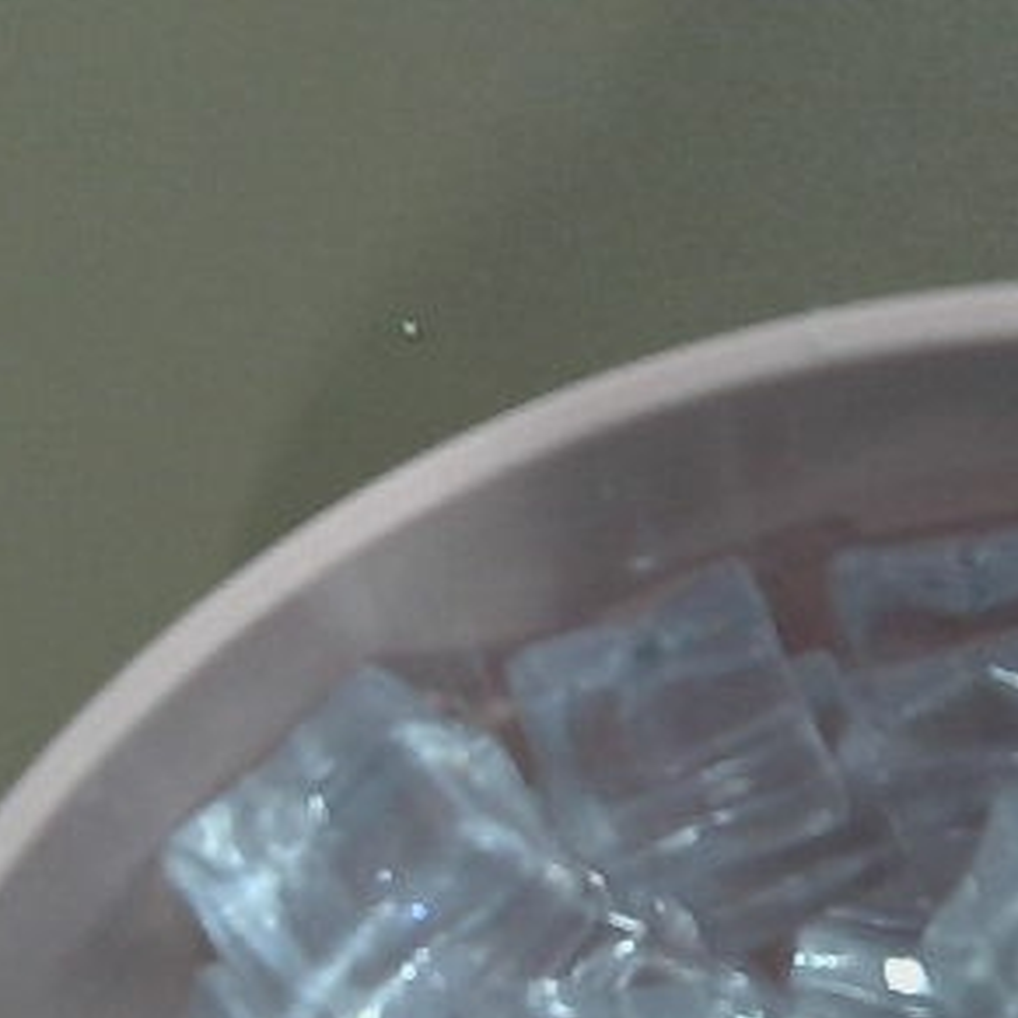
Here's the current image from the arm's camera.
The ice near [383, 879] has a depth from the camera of 144 mm.
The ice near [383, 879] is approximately 30 mm in width.
